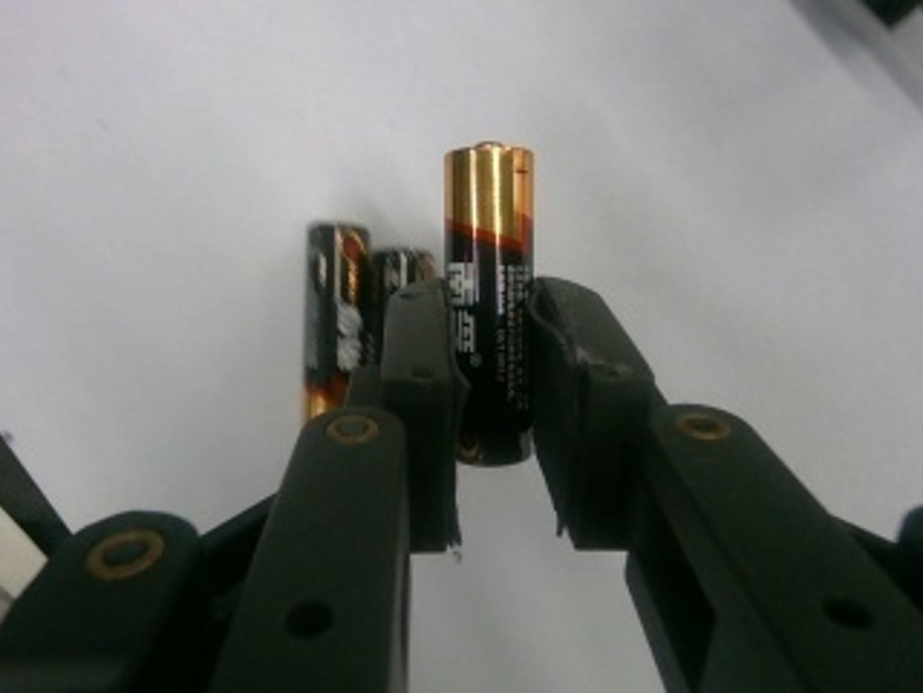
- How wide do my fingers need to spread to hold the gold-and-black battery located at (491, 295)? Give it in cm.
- 1.2 centimeters
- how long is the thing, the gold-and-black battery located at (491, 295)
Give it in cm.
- 4.8 centimeters
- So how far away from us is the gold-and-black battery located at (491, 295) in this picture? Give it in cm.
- 9.1 centimeters
